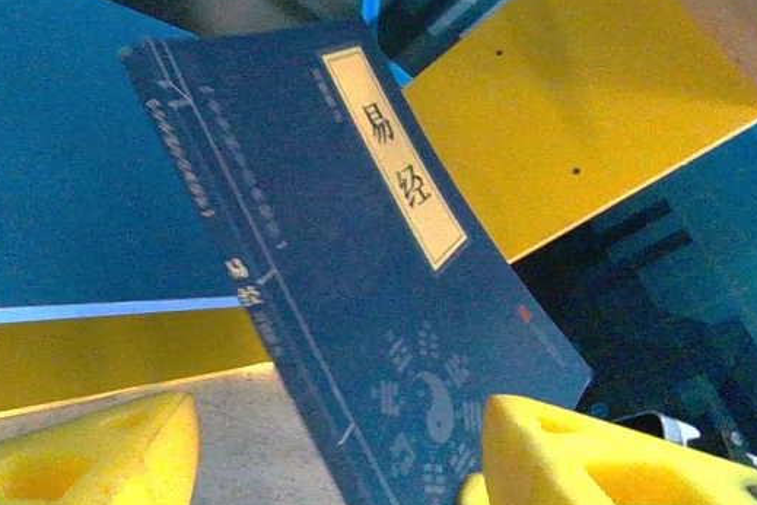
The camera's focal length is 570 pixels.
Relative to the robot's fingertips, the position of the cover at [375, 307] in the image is higher.
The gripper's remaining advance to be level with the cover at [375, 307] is 8 cm.
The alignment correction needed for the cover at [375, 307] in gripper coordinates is 1 cm right and 4 cm down.
